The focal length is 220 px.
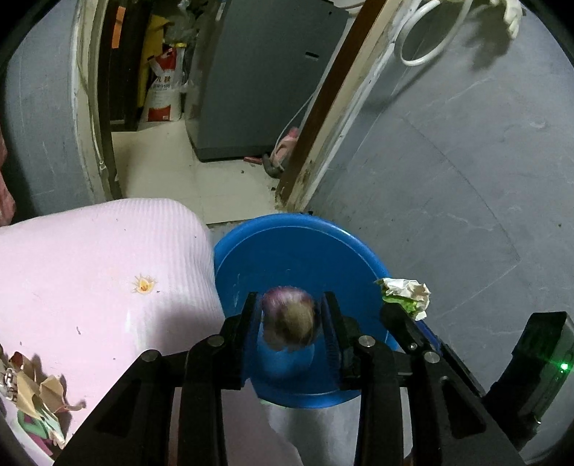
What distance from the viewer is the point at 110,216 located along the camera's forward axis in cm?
14.8

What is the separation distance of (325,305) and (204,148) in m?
1.004

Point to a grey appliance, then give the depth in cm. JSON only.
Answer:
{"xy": [266, 76], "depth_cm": 73.7}

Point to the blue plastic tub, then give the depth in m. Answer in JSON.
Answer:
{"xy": [299, 244], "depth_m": 0.370}

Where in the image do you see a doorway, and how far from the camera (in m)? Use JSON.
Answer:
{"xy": [215, 171], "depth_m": 0.974}

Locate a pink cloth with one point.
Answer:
(87,269)

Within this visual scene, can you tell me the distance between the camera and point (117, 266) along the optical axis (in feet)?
0.403

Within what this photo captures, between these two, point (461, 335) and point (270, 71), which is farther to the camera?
point (270, 71)

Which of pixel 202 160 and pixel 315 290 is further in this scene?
pixel 202 160

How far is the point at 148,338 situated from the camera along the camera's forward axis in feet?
0.340

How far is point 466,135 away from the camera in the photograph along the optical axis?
0.390m

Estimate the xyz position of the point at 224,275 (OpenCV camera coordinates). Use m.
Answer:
(-0.087, 0.059, 0.302)

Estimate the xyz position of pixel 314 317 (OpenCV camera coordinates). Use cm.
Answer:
(1.4, 4.3, 10.9)

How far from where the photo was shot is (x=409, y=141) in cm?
55.1

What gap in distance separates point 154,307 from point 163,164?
1007mm

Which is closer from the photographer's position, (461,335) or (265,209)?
(461,335)

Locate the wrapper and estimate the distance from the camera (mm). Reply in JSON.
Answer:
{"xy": [406, 293], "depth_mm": 135}

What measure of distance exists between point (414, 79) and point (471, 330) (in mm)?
740

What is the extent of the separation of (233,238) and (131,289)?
0.181 metres

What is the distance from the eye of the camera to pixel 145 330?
106 millimetres

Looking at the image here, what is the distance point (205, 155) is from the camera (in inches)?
37.87

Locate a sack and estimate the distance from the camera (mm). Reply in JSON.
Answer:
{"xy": [166, 87], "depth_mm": 957}

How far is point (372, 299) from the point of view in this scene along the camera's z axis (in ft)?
1.031
